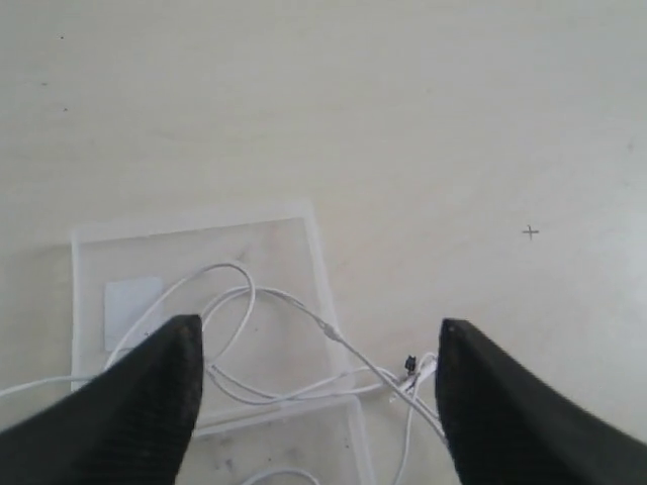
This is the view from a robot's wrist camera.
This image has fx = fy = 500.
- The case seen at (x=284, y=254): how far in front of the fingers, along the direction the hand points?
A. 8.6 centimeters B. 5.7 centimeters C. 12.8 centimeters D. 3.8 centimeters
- C
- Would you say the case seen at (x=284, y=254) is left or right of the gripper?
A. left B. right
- A
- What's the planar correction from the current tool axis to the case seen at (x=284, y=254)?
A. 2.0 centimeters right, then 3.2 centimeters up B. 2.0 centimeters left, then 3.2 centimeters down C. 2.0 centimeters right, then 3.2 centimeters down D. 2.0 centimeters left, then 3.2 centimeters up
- B
